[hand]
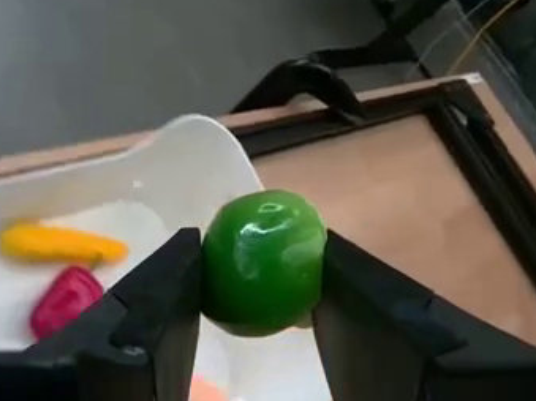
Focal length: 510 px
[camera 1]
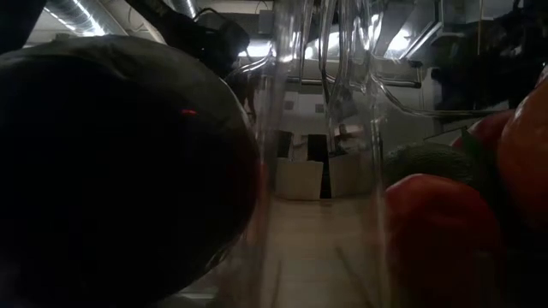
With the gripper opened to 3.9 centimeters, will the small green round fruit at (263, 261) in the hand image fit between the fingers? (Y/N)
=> Y.
